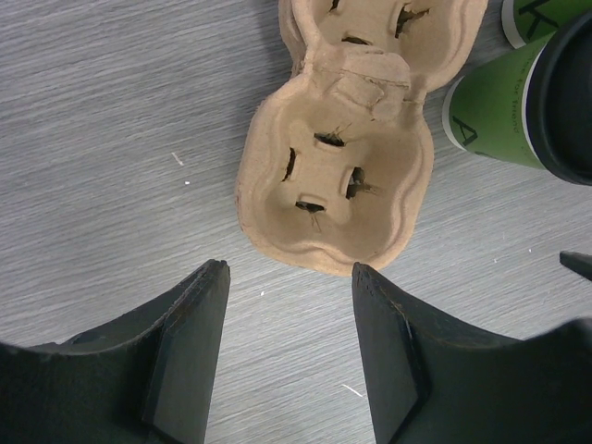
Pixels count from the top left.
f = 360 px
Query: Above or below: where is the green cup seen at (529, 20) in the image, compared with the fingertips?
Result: above
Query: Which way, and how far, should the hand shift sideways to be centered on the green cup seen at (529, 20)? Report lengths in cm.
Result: 16.1 cm to the right
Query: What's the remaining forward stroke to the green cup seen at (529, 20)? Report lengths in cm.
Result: 17.7 cm
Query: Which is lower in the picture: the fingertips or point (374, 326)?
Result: point (374, 326)
